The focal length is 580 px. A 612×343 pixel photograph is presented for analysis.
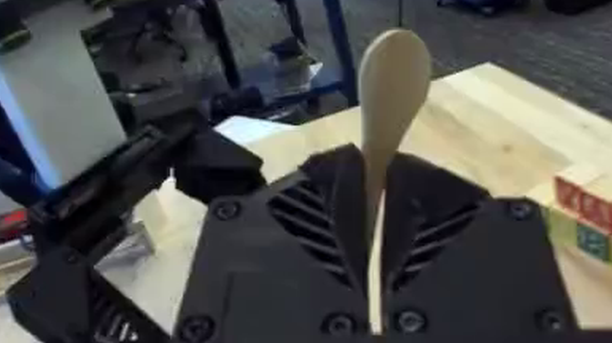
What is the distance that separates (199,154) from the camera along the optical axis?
0.438 meters

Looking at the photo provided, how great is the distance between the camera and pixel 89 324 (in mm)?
349

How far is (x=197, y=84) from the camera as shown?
3.338 m

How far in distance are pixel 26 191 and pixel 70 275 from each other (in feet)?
0.252

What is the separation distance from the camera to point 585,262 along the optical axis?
467mm

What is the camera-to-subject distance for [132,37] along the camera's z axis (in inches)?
181.64

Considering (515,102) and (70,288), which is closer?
(70,288)

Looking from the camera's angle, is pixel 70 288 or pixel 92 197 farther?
pixel 92 197

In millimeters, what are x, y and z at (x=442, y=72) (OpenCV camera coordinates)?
(735, -533, 3042)

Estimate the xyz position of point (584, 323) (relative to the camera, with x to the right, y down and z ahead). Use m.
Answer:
(0.203, 0.111, 0.417)

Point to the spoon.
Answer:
(391, 116)

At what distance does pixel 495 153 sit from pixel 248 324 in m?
0.579

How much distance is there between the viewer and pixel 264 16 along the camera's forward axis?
4.631 m

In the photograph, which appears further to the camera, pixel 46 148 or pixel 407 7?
pixel 407 7

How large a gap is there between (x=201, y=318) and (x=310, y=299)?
2.1 centimetres

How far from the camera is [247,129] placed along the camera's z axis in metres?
0.947

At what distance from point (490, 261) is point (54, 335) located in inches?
11.57

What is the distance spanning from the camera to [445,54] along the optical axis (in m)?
3.239
